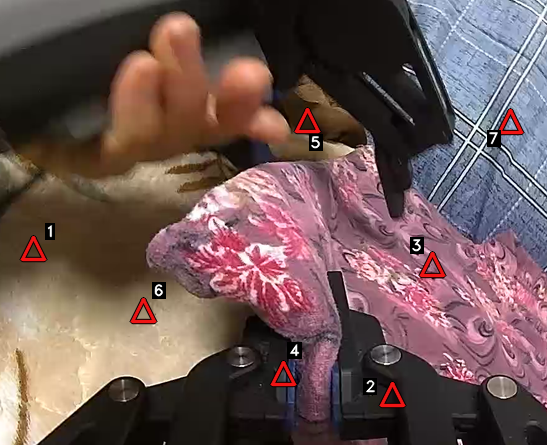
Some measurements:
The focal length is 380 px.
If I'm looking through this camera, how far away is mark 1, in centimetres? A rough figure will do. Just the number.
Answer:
14
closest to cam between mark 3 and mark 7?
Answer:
mark 3
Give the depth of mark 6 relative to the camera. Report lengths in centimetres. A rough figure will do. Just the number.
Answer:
15
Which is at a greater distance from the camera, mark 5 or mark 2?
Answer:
mark 5
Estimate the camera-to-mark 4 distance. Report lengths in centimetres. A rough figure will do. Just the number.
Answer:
8
